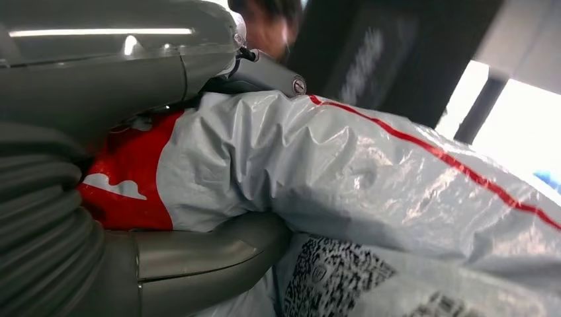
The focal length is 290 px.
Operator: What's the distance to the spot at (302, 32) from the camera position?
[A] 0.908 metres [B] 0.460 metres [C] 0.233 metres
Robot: [C] 0.233 metres
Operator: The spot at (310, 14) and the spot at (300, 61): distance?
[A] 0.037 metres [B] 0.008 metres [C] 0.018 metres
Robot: [A] 0.037 metres
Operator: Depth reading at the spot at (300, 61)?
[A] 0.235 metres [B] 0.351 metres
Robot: [A] 0.235 metres
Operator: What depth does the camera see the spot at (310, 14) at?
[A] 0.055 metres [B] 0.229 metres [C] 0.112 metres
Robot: [B] 0.229 metres
